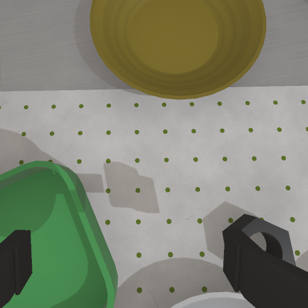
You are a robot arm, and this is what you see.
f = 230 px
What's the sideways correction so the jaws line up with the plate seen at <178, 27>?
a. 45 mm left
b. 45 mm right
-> b. 45 mm right
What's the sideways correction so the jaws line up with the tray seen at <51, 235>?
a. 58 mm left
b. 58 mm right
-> a. 58 mm left
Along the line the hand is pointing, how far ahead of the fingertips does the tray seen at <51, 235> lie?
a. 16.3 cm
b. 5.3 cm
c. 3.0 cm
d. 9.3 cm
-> b. 5.3 cm
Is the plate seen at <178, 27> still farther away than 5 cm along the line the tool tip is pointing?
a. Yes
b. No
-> a. Yes
